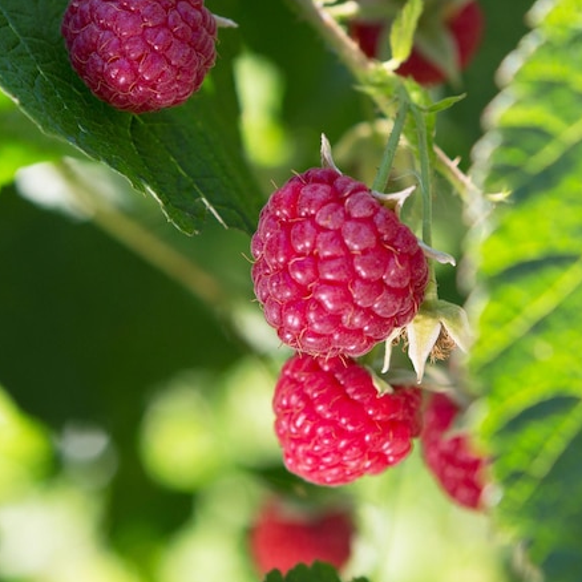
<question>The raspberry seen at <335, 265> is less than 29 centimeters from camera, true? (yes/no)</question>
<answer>yes</answer>
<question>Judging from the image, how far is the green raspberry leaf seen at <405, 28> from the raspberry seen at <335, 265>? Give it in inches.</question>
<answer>It's about 1.2 inches.</answer>
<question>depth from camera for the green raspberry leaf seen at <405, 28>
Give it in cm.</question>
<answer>Close to 20.2 centimeters.</answer>
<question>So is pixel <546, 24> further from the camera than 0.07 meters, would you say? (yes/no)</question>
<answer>yes</answer>
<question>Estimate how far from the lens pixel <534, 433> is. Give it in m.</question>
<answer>Roughly 0.160 meters.</answer>
